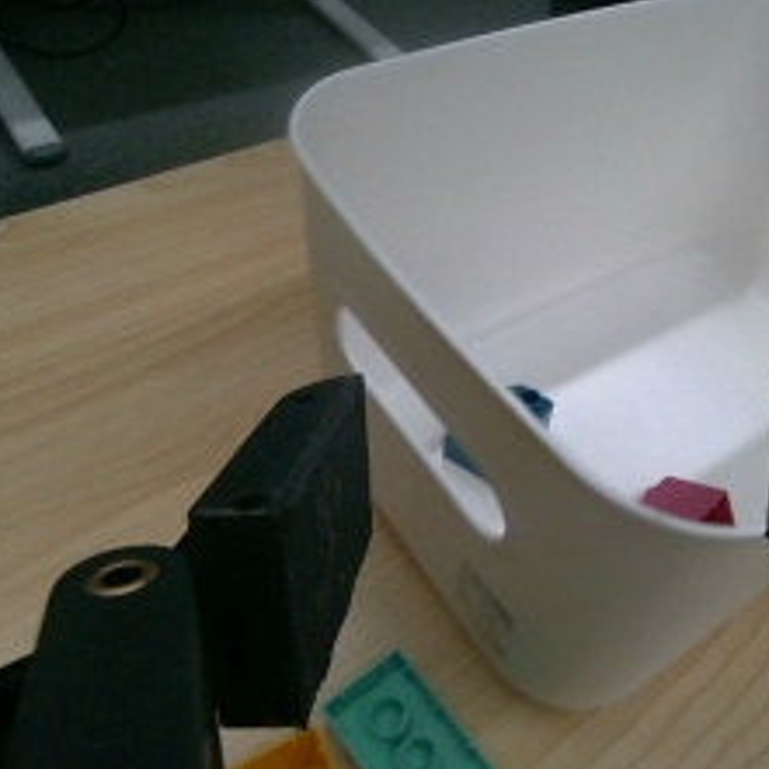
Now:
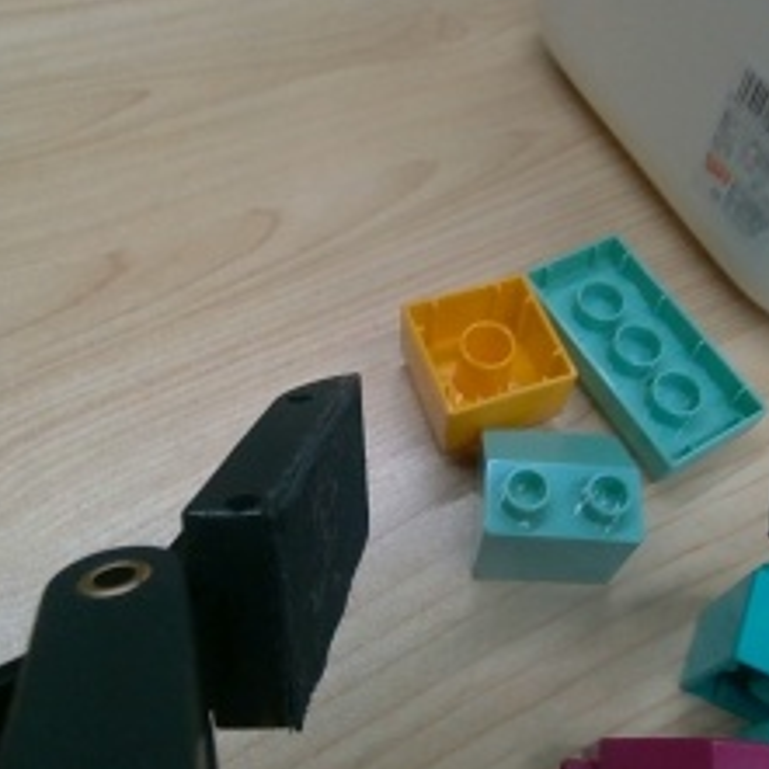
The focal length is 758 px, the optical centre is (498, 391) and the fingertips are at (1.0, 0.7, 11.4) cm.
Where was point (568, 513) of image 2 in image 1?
out of view
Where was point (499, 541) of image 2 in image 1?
out of view
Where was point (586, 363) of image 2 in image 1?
out of view
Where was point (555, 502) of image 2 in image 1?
out of view
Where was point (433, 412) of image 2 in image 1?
out of view
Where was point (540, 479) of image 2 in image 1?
out of view
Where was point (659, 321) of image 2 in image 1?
[433, 729]
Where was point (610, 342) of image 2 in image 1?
[394, 757]
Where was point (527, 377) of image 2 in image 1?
out of view
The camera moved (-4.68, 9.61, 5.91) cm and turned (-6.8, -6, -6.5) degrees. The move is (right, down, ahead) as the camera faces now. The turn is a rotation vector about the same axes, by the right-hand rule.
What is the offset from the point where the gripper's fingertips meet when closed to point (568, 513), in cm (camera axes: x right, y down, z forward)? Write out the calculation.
In image 1: out of view, so can't triangulate
Depth by eye ≈ 14.9 cm
Right of the camera = (x − centre x) × depth ÷ focal length = (568 − 498) × 14.9 ÷ 758 = 1.4 cm
Down from the camera = (y − centre y) × depth ÷ focal length = (513 − 391) × 14.9 ÷ 758 = 2.4 cm
Offset = (right, down, depth) − fingertips = (1.4, 2.4, 14.9) − (1.0, 0.7, 11.4) = (0.4, 1.7, 3.5) cm
Between the fingers? no
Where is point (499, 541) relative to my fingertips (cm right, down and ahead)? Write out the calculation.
In image 1: out of view, so can't triangulate
Depth by eye ≈ 14.9 cm
Right of the camera = (x − centre x) × depth ÷ focal length = (499 − 498) × 14.9 ÷ 758 = 0.0 cm
Down from the camera = (y − centre y) × depth ÷ focal length = (541 − 391) × 14.9 ÷ 758 = 2.9 cm
Offset = (right, down, depth) − fingertips = (0.0, 2.9, 14.9) − (1.0, 0.7, 11.4) = (-1.0, 2.2, 3.5) cm
Between the fingers? no
